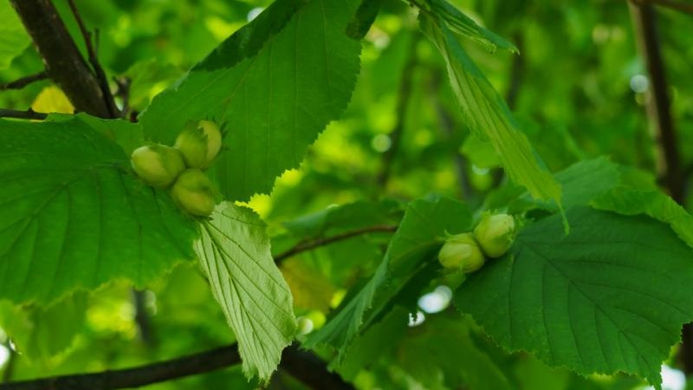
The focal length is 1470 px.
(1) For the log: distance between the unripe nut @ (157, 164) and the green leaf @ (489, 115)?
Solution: About 0.124 m.
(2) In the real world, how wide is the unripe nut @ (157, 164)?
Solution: Just about 0.019 m.
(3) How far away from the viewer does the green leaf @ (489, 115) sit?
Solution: The depth is 0.546 m.
